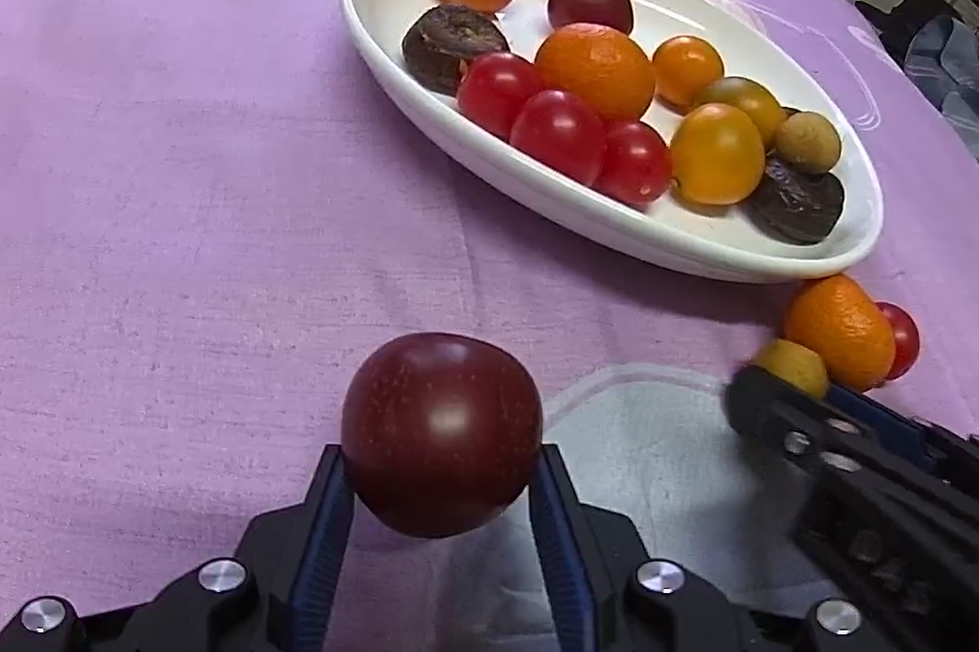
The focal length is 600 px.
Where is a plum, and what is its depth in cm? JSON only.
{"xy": [442, 435], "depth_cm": 9.9}
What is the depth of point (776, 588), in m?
0.138
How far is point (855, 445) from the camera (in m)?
0.108
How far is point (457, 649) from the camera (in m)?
0.118
